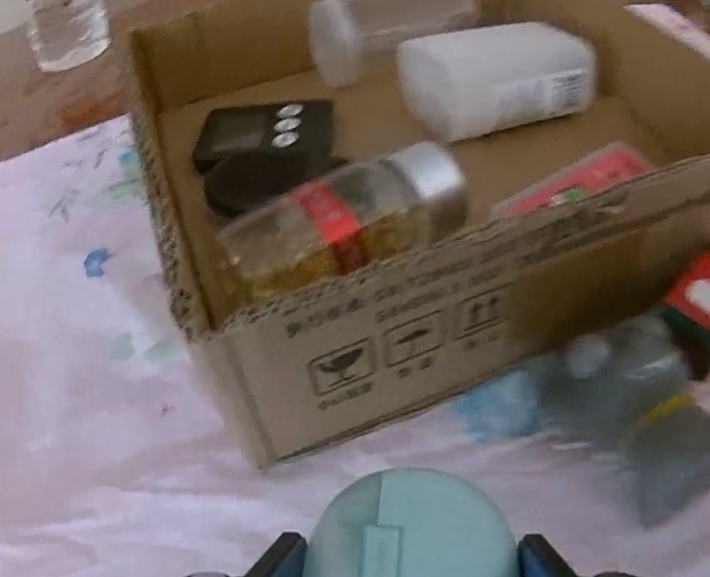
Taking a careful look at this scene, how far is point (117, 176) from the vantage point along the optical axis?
344mm

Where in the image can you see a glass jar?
[344,228]

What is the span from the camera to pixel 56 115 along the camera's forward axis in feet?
1.35

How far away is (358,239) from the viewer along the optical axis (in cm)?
21.9

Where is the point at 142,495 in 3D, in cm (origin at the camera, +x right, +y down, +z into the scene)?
(-7.7, 7.1, 21.3)

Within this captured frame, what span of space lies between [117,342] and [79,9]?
0.32 meters

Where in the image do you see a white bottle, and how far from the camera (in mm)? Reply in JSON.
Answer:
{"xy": [496, 80], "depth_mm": 290}

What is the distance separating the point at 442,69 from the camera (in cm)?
29.0

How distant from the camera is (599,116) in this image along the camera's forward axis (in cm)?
32.2

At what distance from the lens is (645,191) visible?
192 millimetres

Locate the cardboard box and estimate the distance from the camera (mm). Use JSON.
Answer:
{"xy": [387, 350], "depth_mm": 197}

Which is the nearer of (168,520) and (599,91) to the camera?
(168,520)

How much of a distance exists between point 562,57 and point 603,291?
13.8 cm

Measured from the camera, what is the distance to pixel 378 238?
22.3 centimetres

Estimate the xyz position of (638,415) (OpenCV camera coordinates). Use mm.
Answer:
(91, 39, 191)

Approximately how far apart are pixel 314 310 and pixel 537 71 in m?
0.19

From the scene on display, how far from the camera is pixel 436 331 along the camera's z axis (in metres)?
0.20

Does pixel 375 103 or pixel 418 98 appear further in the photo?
pixel 375 103

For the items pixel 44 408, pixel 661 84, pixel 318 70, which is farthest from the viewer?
pixel 318 70

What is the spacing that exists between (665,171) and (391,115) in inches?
6.87
